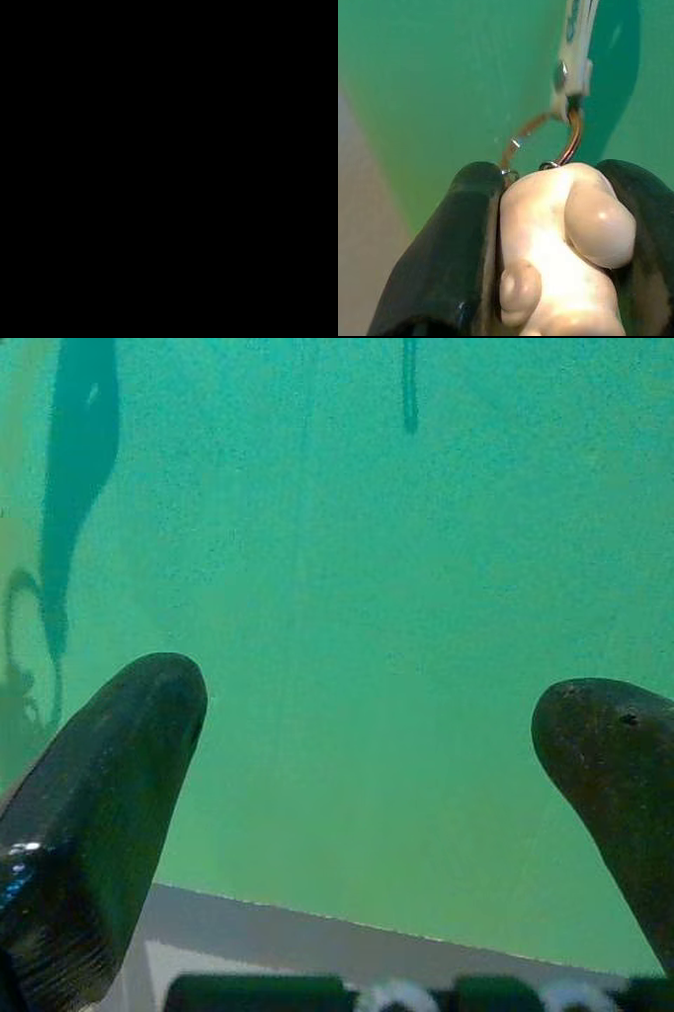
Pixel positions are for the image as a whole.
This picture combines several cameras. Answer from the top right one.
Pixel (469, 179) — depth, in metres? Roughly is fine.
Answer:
About 0.09 metres
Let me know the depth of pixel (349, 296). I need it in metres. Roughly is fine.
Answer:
About 0.18 metres
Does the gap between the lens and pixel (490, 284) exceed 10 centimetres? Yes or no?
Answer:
No
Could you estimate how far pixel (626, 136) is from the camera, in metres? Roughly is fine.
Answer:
About 0.15 metres
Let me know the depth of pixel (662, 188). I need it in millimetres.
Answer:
About 78 millimetres
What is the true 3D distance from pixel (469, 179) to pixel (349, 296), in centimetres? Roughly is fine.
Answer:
About 12 centimetres
